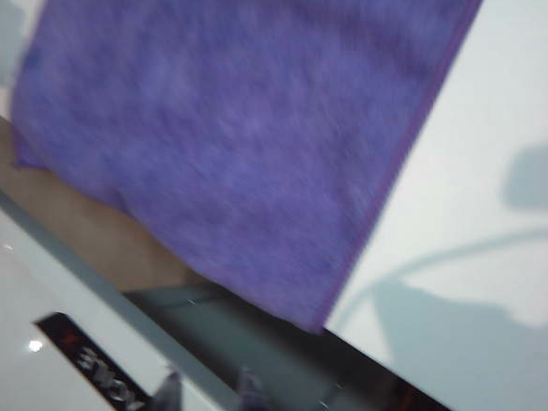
1. After going 9 centimeters forward, am I still short of the cloth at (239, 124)? Write 1 for yes and 0 for no.
1
